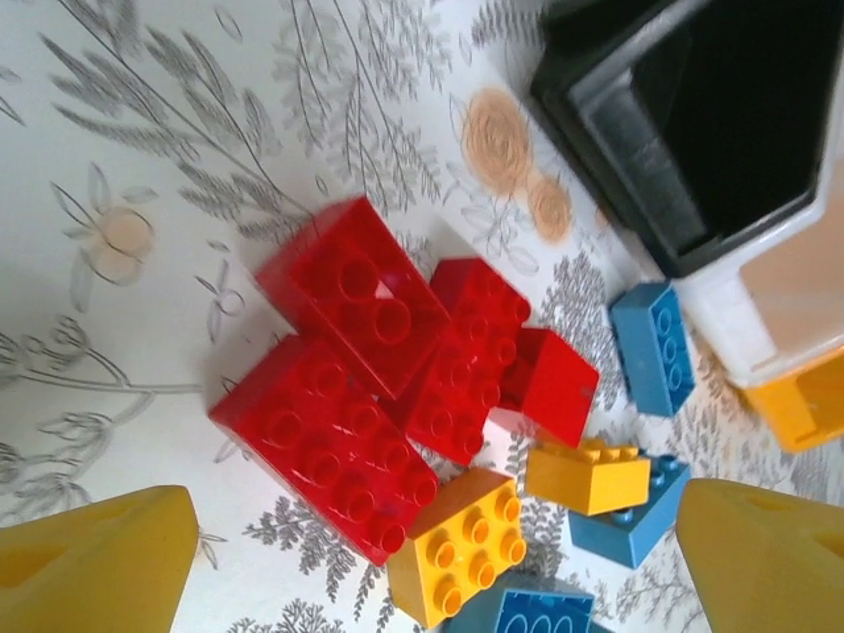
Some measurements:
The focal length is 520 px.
Q1. From the camera's spot, on which side of the yellow lego at (464,540) should I tell someone to look for the red lego at (318,429), left or right?
A1. Left

Q2. Reading the photo row by row from the top, which of the yellow lego at (464,540) or the red lego at (318,429) would you reach first?
A2. The red lego

Q3. Suppose a bug flipped the camera feed horizontally. Would the yellow lego at (464,540) then show up to the right or left of the red lego at (318,429)?
A3. Left

Q4. Taking max over x of the image's centre point and the black container at (687,108), which would be picked, the object or the centre?
A4. The object

